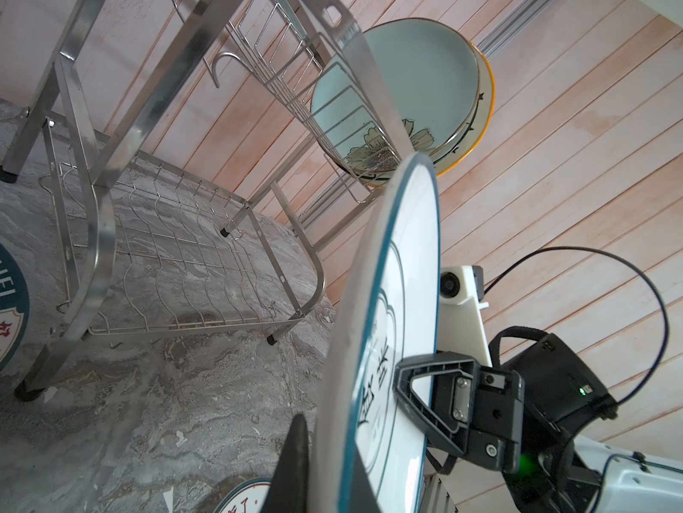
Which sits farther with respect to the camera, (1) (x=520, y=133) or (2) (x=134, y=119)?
(1) (x=520, y=133)

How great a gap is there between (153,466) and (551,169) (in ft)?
2.852

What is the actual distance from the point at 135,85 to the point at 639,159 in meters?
0.952

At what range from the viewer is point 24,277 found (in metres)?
0.245

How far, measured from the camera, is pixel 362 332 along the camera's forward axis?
0.070 meters

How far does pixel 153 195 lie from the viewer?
0.452 metres

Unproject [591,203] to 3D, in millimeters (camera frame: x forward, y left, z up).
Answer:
(662, -537, 106)

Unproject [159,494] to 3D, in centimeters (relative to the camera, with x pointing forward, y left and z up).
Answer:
(23.5, 15.9, -19.3)

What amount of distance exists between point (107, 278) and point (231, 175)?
0.503m

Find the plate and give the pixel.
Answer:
[398,287]

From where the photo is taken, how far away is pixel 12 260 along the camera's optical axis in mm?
225

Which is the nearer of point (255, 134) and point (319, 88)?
point (319, 88)

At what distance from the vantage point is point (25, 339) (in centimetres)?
22.1

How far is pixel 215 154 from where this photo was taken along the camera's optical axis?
1.883ft

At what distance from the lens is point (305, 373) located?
502mm

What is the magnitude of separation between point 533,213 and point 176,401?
776 millimetres

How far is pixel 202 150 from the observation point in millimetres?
548

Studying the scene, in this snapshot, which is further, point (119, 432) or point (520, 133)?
point (520, 133)
